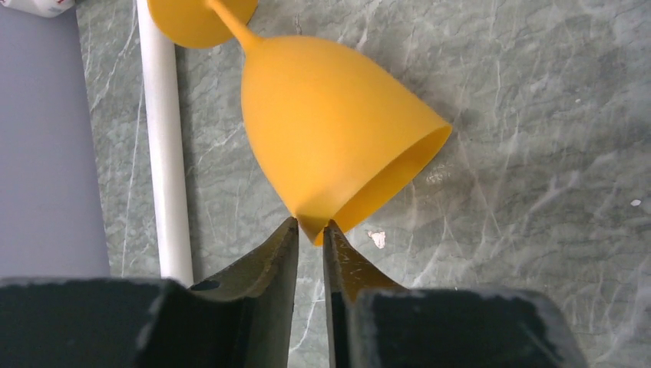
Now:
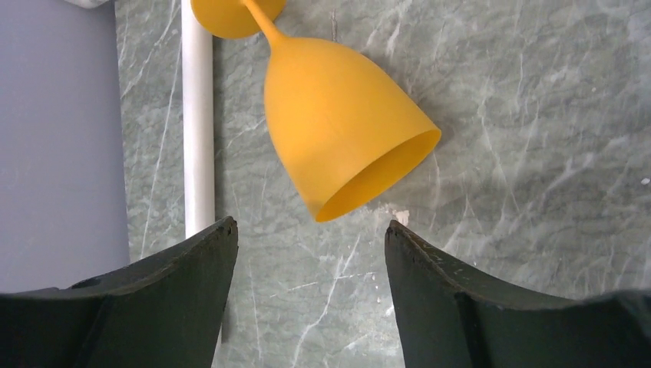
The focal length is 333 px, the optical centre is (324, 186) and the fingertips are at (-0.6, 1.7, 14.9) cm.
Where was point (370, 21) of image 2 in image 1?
[336, 27]
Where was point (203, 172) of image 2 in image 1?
[173, 189]
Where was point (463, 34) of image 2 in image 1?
[435, 40]
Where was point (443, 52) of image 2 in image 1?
[414, 60]
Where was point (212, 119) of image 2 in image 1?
[180, 133]
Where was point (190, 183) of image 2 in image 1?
[159, 201]
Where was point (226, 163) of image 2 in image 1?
[197, 180]
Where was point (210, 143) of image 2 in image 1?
[180, 159]
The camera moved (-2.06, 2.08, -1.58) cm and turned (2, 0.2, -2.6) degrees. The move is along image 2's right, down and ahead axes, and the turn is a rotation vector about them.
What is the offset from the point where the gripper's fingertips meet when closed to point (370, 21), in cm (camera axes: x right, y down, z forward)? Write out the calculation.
Match in image 1: (336, 27)
Lens distortion: small
With the camera's turn undone = (336, 27) rotated by (-2, -0.2, 2.6) degrees = (341, 42)
Parallax in x = 341 - 370 = -29 px
Pixels from centre = 341 - 324 = 17 px
Depth = (focal length * move right - pixels from centre * move ahead) / parallax = (333 * (-2.06) - 17 * (-1.58)) / (-29) = (-685.98 - (-26.86)) / (-29) = -659.12 / (-29) = 22.7 cm
Right of the camera = (x - centre x) * depth / focal length = (370 - 324) * 22.7 / 333 = 3.1 cm
Down from the camera = (y - centre y) * depth / focal length = (21 - 186) * 22.7 / 333 = -11.2 cm
From the fingertips = (right, down, depth) - fingertips = (3.1, -11.2, 22.7) - (-0.6, 1.7, 14.9) = (3.7, -12.9, 7.8) cm
Would closing now pinch that exact spot? no
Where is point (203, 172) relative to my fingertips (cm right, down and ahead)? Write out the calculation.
Match in image 1: (173, 189)
Lens distortion: small
With the camera's turn undone = (173, 189) rotated by (-2, -0.2, 2.6) degrees = (171, 194)
Parallax in x = 171 - 203 = -32 px
Pixels from centre = 171 - 324 = -153 px
Depth = (focal length * move right - pixels from centre * move ahead) / parallax = (333 * (-2.06) - (-153) * (-1.58)) / (-32) = (-685.98 - 241.74) / (-32) = -927.72 / (-32) = 29.0 cm
Right of the camera = (x - centre x) * depth / focal length = (203 - 324) * 29.0 / 333 = -10.5 cm
Down from the camera = (y - centre y) * depth / focal length = (172 - 186) * 29.0 / 333 = -1.2 cm
From the fingertips = (right, down, depth) - fingertips = (-10.5, -1.2, 29.0) - (-0.6, 1.7, 14.9) = (-9.9, -2.9, 14.1) cm
Would closing now pinch that exact spot? no
